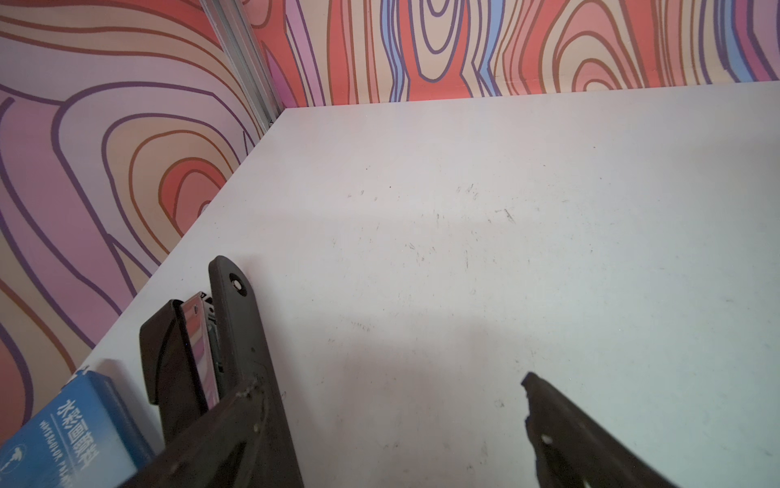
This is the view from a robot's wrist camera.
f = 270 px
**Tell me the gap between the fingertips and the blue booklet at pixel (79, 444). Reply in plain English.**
Measured from the fingertips, the blue booklet at pixel (79, 444) is 18.4 cm away.

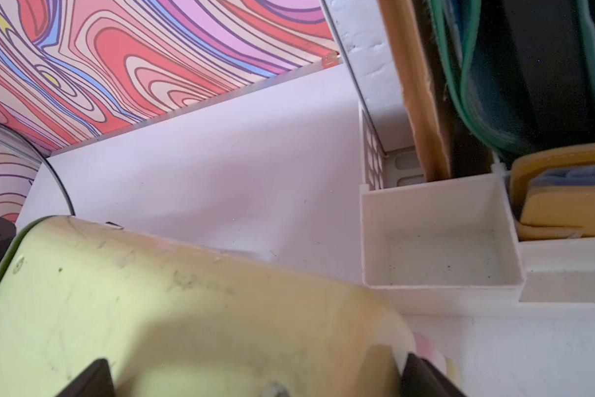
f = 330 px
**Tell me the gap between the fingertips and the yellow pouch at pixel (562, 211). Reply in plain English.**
Measured from the fingertips, the yellow pouch at pixel (562, 211) is 17.9 cm away.

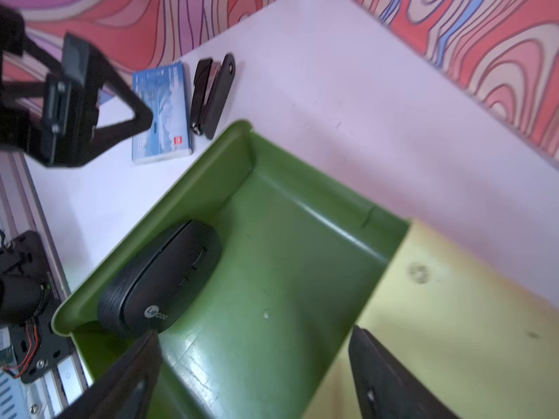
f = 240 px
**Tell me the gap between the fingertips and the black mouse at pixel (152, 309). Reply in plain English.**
Measured from the fingertips, the black mouse at pixel (152, 309) is 10.8 cm away.

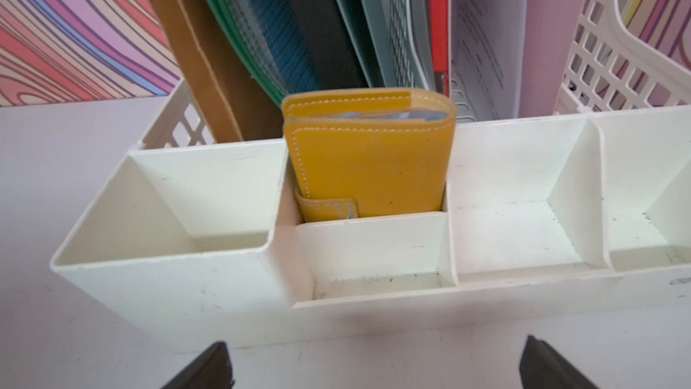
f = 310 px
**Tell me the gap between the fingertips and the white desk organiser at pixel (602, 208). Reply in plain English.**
Measured from the fingertips, the white desk organiser at pixel (602, 208) is 15.0 cm away.

